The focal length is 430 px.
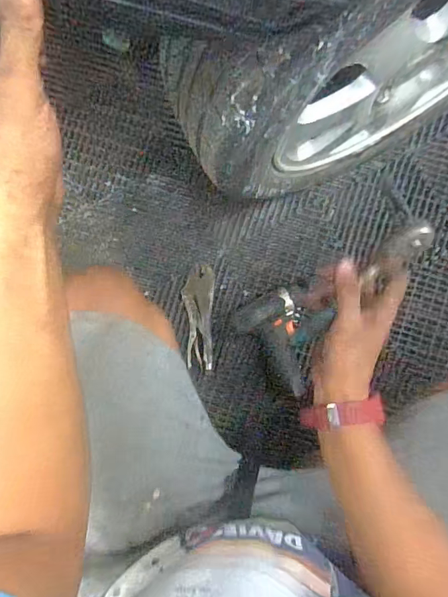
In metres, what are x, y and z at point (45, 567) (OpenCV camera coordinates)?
(-0.125, 0.189, 0.280)

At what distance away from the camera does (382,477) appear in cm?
39.4

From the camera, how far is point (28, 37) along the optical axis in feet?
0.744

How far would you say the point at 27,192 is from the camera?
247 millimetres

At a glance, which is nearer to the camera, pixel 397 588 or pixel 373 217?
pixel 397 588

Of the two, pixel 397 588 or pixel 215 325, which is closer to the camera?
pixel 397 588

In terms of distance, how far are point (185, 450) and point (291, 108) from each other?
1.256ft

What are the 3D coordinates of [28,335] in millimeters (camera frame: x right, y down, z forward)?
(-128, 25, 272)

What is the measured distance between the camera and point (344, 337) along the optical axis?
414 mm

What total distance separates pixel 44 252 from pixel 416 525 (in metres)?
0.378

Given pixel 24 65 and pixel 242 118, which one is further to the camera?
pixel 242 118

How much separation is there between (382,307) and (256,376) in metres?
0.413

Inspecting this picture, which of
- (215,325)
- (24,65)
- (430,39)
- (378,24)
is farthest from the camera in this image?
(215,325)

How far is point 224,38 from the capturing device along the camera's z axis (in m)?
0.419

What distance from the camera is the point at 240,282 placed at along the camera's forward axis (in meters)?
0.843

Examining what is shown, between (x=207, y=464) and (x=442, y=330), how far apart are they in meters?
0.570

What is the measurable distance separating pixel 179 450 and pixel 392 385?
20.14 inches

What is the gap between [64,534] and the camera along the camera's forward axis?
0.959ft

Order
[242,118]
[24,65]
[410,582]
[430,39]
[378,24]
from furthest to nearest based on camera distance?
[430,39], [242,118], [378,24], [410,582], [24,65]

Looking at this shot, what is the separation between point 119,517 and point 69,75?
773 millimetres

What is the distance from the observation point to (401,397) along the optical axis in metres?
0.820

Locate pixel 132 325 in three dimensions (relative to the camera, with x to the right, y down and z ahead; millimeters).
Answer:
(-106, 32, 483)

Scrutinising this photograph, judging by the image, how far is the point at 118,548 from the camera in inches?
17.27
